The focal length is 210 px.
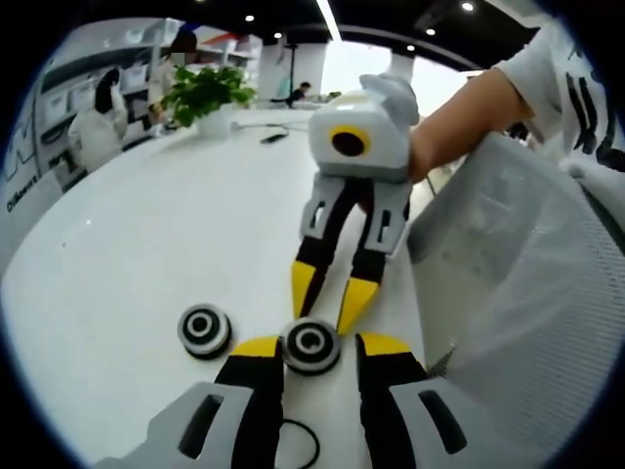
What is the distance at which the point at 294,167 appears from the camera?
0.404 meters

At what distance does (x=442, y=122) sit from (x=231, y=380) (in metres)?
0.299

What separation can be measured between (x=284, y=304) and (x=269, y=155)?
0.395m

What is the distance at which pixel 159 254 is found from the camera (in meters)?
0.192

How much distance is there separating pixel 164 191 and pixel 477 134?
1.657 ft

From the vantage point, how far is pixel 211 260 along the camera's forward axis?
19.8 cm

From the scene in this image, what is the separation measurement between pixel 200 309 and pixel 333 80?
15.975 ft

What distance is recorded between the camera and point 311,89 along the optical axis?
3671 mm

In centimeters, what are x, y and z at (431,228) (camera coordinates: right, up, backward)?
(15.0, 1.5, -24.4)

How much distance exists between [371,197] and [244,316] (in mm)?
148

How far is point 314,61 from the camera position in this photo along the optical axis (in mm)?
3294

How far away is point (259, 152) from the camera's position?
475 millimetres

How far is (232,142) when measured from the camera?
0.571m

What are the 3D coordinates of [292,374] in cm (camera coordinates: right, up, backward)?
(-1.8, -9.5, -12.4)

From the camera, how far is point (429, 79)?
3002 mm

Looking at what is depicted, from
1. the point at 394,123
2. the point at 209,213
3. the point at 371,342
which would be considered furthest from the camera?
the point at 209,213

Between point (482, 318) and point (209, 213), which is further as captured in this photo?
point (209, 213)

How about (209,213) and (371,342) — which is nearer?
(371,342)

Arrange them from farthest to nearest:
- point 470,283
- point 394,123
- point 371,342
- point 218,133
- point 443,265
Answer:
point 218,133 > point 443,265 > point 470,283 > point 394,123 > point 371,342

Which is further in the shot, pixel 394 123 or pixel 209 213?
pixel 209 213

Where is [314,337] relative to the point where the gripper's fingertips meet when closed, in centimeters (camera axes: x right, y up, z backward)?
(-0.5, -0.8, -1.5)

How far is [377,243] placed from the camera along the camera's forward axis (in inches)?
5.74

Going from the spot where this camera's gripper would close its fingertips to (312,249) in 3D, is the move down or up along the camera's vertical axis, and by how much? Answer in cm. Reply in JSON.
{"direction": "up", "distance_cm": 5.1}

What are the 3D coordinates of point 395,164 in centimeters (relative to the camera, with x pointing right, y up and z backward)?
(5.6, 5.4, -13.5)

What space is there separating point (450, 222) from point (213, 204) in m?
0.328

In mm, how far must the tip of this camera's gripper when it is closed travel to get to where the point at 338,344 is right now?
23

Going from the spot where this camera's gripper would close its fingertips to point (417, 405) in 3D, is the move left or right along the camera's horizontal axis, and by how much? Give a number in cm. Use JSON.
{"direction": "right", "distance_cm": 2.7}
